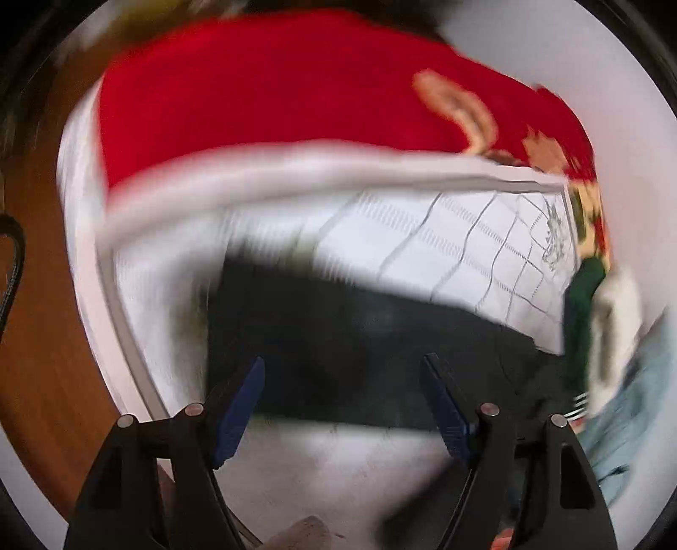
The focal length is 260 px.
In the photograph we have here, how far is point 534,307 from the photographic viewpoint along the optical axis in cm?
30.4

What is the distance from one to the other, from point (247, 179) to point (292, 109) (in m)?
0.074

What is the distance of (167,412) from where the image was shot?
147 mm

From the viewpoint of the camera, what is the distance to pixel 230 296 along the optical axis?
0.540ft

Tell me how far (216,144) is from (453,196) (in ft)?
0.745

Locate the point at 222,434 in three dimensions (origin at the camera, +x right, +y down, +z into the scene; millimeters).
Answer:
(-36, 45, 64)

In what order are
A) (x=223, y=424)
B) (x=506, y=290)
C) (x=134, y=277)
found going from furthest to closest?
(x=506, y=290), (x=134, y=277), (x=223, y=424)

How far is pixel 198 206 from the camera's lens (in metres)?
0.154

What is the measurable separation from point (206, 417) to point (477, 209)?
11.80 inches

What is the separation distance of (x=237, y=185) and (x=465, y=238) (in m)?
0.218

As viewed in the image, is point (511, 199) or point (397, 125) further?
point (511, 199)

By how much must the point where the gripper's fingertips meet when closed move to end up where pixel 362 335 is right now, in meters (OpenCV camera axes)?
(0.017, 0.002, 0.055)

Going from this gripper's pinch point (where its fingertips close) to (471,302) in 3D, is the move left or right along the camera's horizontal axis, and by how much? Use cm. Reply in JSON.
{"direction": "right", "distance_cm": 13.9}

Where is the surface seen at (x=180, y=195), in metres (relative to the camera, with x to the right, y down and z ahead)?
(-0.112, -0.063, 0.149)

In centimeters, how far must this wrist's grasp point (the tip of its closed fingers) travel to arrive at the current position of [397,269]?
10.8

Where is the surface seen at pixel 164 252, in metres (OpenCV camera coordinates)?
(-0.122, -0.023, 0.149)

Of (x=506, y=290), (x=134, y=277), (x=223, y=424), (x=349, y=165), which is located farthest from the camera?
(x=506, y=290)

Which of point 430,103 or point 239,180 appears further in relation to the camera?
point 430,103

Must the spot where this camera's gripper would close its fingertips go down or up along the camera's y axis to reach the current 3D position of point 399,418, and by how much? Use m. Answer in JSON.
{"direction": "down", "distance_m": 0.078}

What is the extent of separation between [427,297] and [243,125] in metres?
0.213

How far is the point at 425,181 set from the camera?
8.83 inches

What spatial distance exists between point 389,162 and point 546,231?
13.14 inches

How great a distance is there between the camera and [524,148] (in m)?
0.313

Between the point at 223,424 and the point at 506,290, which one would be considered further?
the point at 506,290

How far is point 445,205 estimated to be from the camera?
234 millimetres

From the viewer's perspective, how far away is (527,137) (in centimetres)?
31.9

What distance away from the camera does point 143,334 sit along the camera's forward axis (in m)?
0.144
